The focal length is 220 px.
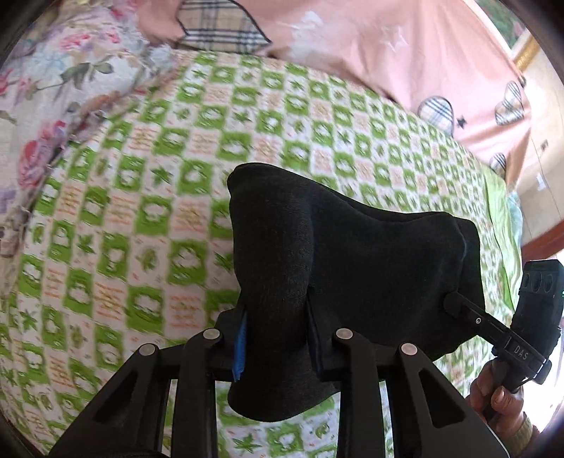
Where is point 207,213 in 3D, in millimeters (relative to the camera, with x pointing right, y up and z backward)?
(-73, 25, -220)

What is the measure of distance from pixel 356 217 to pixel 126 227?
0.217 m

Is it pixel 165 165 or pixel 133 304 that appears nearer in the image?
pixel 133 304

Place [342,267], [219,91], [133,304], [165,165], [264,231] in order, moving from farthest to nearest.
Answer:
1. [219,91]
2. [165,165]
3. [133,304]
4. [342,267]
5. [264,231]

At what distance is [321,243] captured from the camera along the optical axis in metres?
0.138

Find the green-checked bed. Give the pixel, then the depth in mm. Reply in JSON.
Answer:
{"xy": [148, 197], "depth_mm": 203}

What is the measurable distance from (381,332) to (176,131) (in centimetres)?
30.2

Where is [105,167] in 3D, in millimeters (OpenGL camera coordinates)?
(-203, 82, -187)

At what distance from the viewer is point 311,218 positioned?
0.444 feet

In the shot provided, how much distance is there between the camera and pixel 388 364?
0.065 meters

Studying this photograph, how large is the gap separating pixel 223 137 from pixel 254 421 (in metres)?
0.321

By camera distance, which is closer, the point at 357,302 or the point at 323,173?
the point at 357,302

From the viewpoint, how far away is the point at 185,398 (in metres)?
0.046

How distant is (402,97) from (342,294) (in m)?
0.493

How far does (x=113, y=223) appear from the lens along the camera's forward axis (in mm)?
181

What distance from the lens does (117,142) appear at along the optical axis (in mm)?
197

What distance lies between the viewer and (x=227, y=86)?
0.869 feet

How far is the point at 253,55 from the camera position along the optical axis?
28.7 cm
